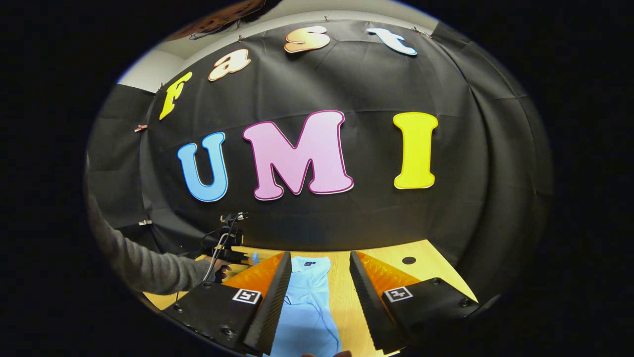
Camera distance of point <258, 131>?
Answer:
49.7 centimeters
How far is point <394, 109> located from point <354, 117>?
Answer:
14.7 centimeters
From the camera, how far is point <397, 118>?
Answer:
43.8 centimeters
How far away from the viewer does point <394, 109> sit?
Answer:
43.5 centimeters
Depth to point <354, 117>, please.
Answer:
46.3 centimeters
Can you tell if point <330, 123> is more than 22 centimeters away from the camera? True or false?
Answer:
true
